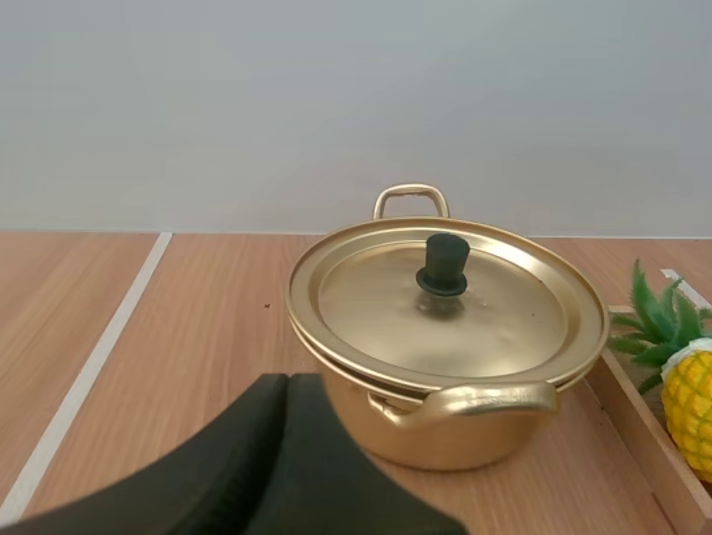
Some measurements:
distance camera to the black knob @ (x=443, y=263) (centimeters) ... 26.8
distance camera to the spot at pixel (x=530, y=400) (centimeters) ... 19.0
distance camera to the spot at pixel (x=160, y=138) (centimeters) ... 43.6
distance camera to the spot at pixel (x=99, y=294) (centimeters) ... 39.3
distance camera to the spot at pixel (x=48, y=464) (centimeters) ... 26.1
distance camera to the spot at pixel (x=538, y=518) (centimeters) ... 24.8
